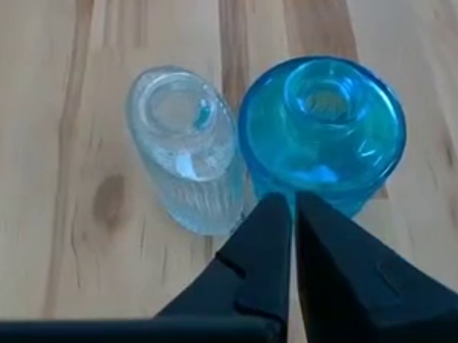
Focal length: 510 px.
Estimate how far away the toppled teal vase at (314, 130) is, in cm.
21.0
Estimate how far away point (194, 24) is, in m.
0.34
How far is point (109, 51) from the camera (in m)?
0.33
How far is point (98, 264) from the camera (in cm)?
26.0
